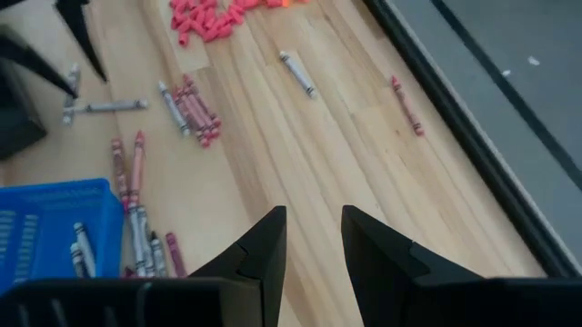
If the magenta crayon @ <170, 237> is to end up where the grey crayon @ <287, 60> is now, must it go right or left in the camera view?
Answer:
right
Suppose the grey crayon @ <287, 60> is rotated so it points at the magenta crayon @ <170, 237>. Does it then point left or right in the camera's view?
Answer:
left
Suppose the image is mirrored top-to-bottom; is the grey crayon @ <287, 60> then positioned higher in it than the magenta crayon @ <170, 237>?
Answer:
no
